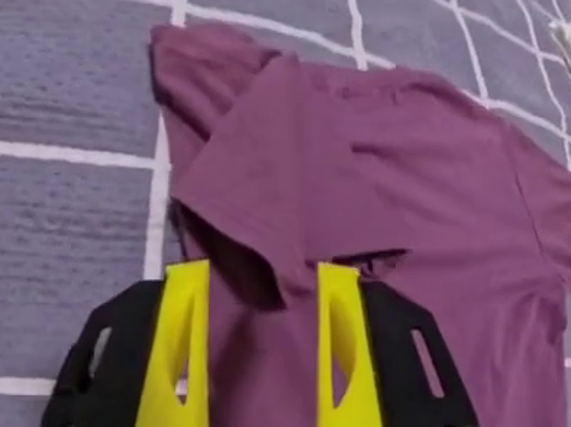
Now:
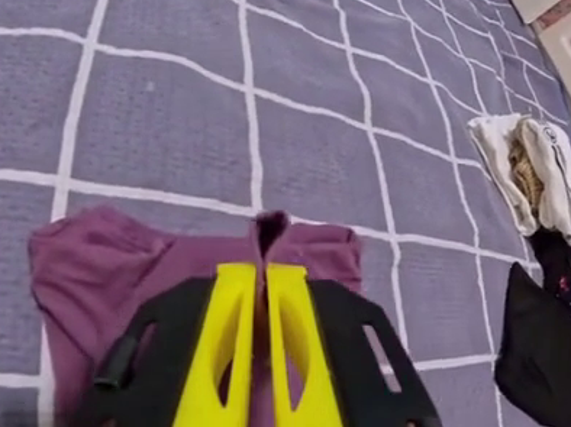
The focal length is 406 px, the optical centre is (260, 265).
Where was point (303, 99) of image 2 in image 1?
out of view
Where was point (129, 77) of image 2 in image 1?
out of view
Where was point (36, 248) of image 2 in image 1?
[157, 40]
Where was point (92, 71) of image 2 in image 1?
out of view
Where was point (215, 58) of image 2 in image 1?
out of view
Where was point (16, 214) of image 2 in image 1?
[134, 25]
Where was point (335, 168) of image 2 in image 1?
[427, 33]
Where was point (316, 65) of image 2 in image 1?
out of view
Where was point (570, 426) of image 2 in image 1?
out of view
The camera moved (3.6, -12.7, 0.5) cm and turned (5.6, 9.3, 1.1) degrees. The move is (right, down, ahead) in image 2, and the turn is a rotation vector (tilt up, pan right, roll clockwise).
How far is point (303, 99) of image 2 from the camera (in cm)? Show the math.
Same point in image 1: out of view, so can't triangulate
Estimated depth ≈ 48.9 cm
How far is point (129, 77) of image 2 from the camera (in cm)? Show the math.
Same point in image 1: out of view, so can't triangulate
Estimated depth ≈ 36.8 cm
